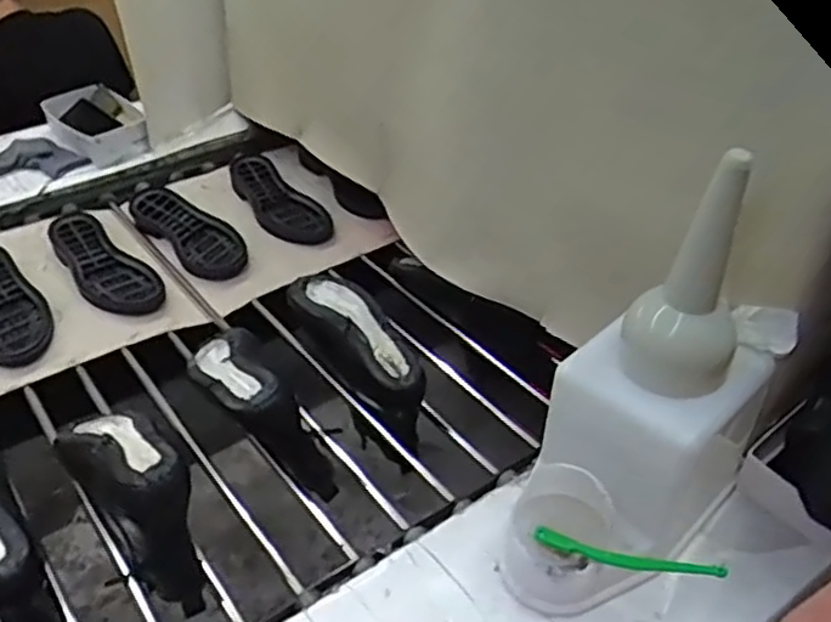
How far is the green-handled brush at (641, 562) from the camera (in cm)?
57.7
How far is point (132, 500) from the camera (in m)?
0.659
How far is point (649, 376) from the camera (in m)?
0.536
